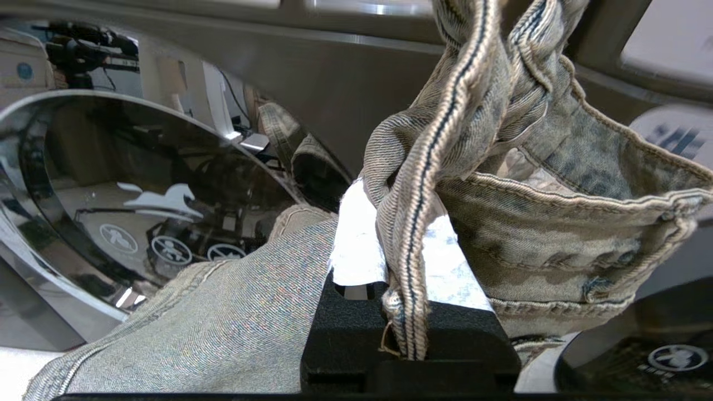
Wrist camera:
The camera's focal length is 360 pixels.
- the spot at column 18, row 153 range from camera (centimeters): 38.8
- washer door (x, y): column 139, row 184
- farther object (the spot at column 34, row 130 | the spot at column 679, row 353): spot at column 679, row 353
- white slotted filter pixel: can't see any white slotted filter
